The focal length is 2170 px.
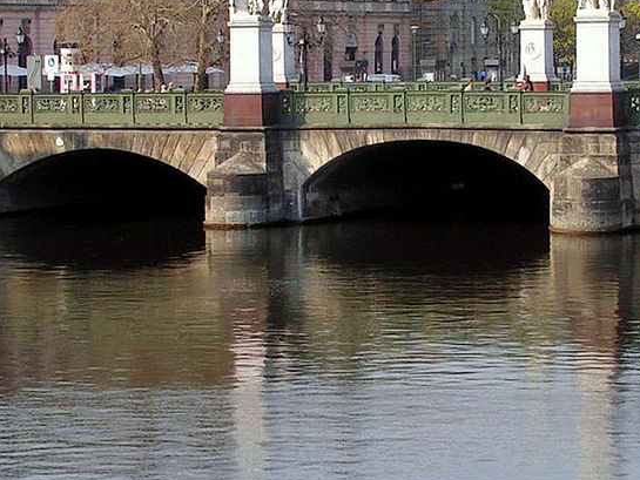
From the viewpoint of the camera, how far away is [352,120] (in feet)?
215

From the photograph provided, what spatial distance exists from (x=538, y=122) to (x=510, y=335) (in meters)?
17.9

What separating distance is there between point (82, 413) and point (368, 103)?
28663 mm

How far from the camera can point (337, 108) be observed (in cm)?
6597

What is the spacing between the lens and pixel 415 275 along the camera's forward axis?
56183 mm

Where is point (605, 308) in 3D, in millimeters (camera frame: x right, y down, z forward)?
(6494, 1558, 49360)

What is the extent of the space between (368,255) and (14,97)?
52.9 ft

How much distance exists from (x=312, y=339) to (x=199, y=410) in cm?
788

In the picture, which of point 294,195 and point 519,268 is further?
point 294,195

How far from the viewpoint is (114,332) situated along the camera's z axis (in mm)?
47557

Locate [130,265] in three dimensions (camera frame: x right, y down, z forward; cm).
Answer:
(-513, 69, 5967)

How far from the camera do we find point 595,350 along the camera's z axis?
144ft

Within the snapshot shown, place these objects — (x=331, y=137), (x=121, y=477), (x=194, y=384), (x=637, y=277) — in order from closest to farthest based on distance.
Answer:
(x=121, y=477) < (x=194, y=384) < (x=637, y=277) < (x=331, y=137)

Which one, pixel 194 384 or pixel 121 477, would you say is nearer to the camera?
pixel 121 477

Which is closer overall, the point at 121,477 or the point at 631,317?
the point at 121,477

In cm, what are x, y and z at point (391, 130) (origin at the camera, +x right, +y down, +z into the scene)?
(214, -327, 6503)

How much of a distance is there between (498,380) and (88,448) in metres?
8.77

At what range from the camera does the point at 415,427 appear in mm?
36501

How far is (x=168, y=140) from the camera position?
68.3m

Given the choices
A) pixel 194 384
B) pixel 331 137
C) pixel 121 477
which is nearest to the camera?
pixel 121 477

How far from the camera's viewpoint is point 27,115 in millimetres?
70827

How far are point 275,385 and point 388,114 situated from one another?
25.2 m

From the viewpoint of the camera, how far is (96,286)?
181ft
